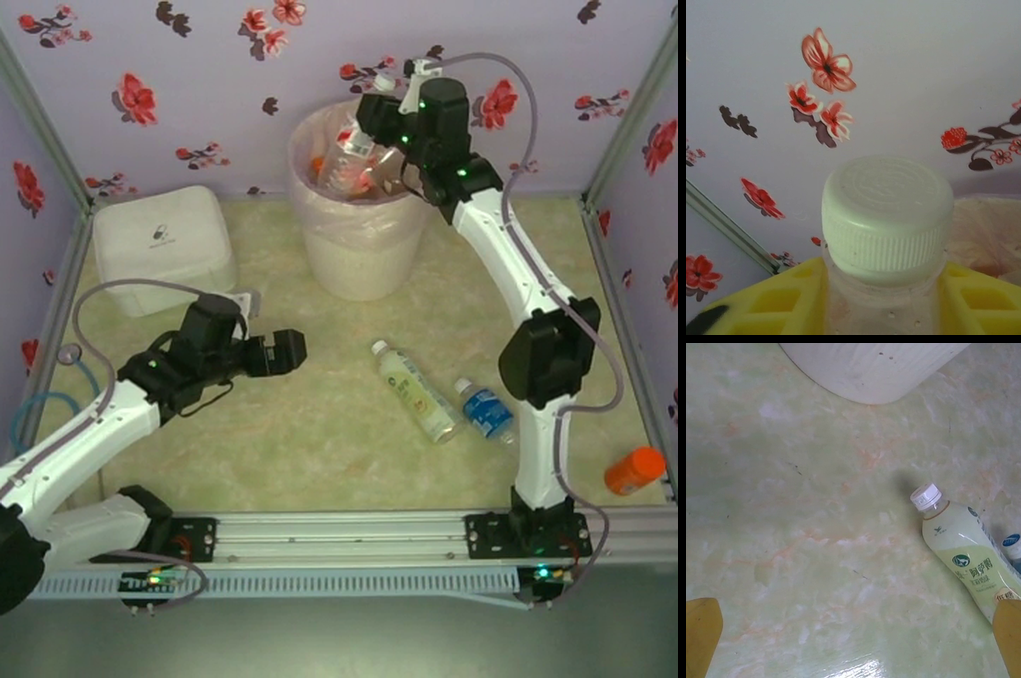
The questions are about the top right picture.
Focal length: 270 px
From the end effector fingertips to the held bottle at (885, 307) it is 0.018 m.
